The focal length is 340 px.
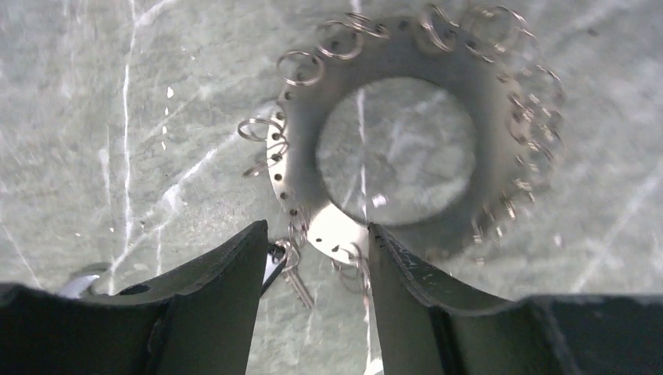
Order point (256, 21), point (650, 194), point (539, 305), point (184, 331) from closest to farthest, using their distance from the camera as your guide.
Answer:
1. point (539, 305)
2. point (184, 331)
3. point (256, 21)
4. point (650, 194)

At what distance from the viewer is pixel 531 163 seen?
0.608ft

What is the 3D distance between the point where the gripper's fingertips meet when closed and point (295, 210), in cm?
5.1

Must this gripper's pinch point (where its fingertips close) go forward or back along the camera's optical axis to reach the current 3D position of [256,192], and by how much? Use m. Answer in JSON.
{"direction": "forward", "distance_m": 0.046}

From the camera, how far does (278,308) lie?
0.732ft

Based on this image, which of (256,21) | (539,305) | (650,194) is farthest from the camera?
(650,194)

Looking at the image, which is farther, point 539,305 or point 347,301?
point 347,301

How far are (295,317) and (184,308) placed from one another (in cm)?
17.0

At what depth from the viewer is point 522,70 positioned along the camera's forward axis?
169mm

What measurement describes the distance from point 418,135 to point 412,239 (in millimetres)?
63

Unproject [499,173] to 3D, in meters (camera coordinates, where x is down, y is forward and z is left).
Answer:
(-0.009, 0.188, -0.094)

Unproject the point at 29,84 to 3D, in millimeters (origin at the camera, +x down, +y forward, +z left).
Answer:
(-56, 178, 161)

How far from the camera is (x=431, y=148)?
184mm

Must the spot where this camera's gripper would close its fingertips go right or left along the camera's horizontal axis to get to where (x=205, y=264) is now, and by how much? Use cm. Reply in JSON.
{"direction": "left", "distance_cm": 2.9}

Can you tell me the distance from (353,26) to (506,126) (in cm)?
9.6

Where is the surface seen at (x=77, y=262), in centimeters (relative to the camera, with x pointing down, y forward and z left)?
(4.7, 21.5, 16.3)

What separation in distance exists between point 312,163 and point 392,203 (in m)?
0.052

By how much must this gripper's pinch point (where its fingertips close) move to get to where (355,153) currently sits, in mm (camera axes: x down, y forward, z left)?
(-37, 37, -20)

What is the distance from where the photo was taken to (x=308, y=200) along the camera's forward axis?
0.643 ft

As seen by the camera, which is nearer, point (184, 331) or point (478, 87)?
point (184, 331)

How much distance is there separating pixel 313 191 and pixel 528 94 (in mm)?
125

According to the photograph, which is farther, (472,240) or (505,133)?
(472,240)

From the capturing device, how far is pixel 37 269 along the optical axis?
218 mm

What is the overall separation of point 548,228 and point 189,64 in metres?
0.221

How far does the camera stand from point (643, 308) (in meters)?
0.033

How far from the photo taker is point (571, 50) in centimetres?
16.5

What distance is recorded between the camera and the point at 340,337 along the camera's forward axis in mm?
230
